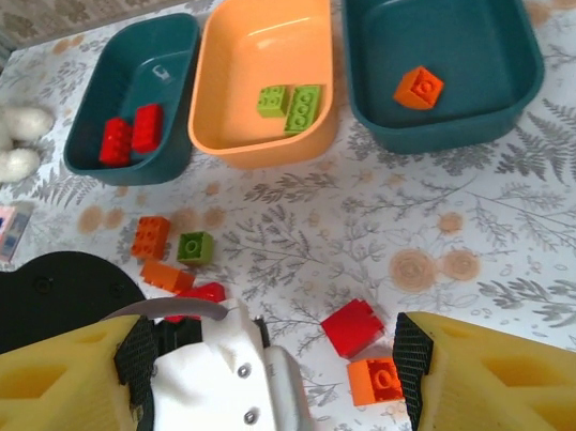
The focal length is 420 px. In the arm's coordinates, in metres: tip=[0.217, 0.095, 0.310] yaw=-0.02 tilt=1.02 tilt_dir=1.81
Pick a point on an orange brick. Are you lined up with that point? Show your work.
Orange brick: pixel (374, 380)
Going straight down, the gripper lands at: (415, 390)
Error right in the picture ≈ -0.027 m
Error up in the picture ≈ 0.007 m
Picture right, in the arm's axes = (cos(yaw), sin(yaw)) = (cos(-0.02), sin(-0.02)) = (1.000, -0.020)
Picture up, in the arm's axes = (-sin(yaw), cos(yaw)) = (0.020, 1.000)
Move = error right · picture right + error up · picture up = -0.027 · (1.000, -0.020) + 0.007 · (0.020, 1.000) = (-0.027, 0.008) m
New position = tip + move = (0.217, 0.095) + (-0.027, 0.008) = (0.190, 0.103) m
Distance to move = √((-0.027)² + 0.008²) = 0.028 m
Lined up (within 0.02 m)? 0.028 ≥ 0.02, so no
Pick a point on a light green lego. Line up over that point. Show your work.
Light green lego: pixel (273, 98)
Going straight down, the gripper lands at: (415, 390)
Error right in the picture ≈ -0.102 m
Error up in the picture ≈ 0.308 m
Picture right, in the arm's axes = (cos(yaw), sin(yaw)) = (cos(-0.02), sin(-0.02)) = (1.000, -0.020)
Picture up, in the arm's axes = (-sin(yaw), cos(yaw)) = (0.020, 1.000)
Move = error right · picture right + error up · picture up = -0.102 · (1.000, -0.020) + 0.308 · (0.020, 1.000) = (-0.096, 0.310) m
New position = tip + move = (0.217, 0.095) + (-0.096, 0.310) = (0.121, 0.405) m
Distance to move = √((-0.096)² + 0.310²) = 0.325 m
Lined up already (within 0.02 m)? 0.325 ≥ 0.02, so no
